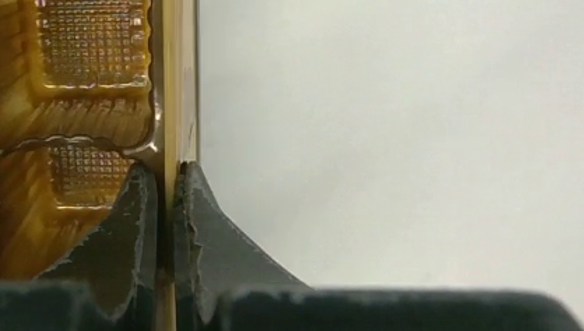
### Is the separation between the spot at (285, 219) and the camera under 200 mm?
Nope.

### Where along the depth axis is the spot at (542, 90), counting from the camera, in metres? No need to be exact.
0.43 m.

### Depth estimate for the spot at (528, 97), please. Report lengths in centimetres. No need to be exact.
43 cm.

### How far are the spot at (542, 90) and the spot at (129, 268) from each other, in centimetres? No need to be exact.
40 cm.

